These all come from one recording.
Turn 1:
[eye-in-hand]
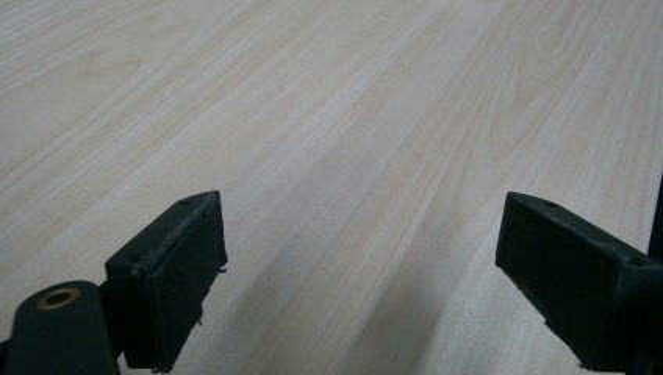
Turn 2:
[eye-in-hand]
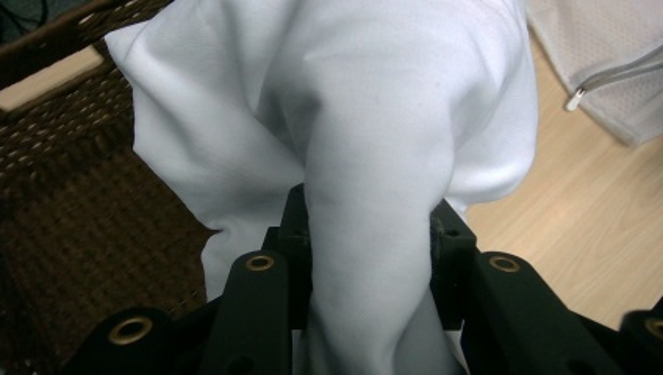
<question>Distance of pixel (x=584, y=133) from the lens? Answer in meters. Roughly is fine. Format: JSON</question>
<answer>{"estimate_m": 0.37}</answer>
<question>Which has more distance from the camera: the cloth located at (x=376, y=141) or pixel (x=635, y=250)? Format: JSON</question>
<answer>{"estimate": "pixel (x=635, y=250)"}</answer>
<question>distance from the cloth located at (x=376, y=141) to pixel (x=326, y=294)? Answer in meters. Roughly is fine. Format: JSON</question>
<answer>{"estimate_m": 0.03}</answer>
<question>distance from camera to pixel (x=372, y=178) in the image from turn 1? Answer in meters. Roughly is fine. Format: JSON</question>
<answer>{"estimate_m": 0.14}</answer>
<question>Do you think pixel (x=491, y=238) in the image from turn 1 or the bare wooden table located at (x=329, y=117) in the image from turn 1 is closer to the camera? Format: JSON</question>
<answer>{"estimate": "pixel (x=491, y=238) in the image from turn 1"}</answer>
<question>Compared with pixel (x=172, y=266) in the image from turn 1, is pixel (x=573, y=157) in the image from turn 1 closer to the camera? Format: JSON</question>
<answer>{"estimate": false}</answer>
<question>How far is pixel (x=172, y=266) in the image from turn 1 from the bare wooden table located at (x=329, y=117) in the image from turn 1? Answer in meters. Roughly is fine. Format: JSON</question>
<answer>{"estimate_m": 0.11}</answer>
